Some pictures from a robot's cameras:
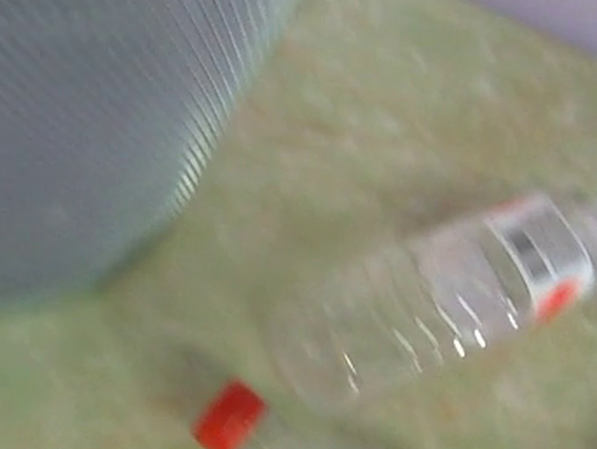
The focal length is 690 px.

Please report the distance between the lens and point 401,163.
around 0.425 metres
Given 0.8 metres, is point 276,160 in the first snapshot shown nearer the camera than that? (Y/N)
Y
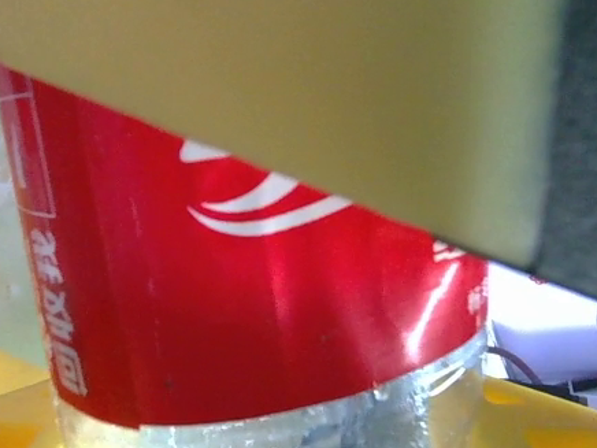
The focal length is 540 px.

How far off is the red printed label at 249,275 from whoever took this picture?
around 0.052 metres
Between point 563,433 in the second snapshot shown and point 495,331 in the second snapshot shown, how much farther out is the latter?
around 0.659 metres
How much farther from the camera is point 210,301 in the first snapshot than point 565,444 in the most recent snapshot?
0.259 metres
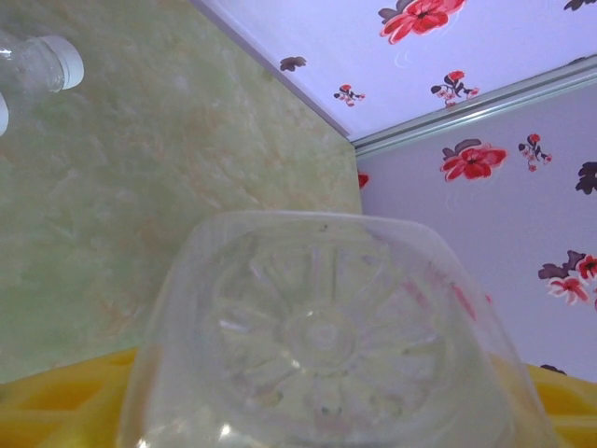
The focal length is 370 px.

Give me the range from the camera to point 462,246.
around 0.701 metres
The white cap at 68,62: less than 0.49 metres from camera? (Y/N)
Y
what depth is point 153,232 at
around 0.316 metres
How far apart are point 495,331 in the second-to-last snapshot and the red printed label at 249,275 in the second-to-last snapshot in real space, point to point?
around 0.737 metres
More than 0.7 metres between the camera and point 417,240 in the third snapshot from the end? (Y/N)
N
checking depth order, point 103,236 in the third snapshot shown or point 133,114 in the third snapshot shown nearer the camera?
point 103,236 in the third snapshot shown
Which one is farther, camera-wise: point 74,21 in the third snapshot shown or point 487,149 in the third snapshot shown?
point 487,149 in the third snapshot shown
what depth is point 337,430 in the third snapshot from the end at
around 0.318 metres
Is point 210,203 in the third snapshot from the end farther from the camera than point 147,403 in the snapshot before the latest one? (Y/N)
Y
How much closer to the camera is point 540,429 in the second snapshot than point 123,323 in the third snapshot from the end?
0.235 metres
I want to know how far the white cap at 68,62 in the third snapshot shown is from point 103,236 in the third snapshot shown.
around 0.121 metres
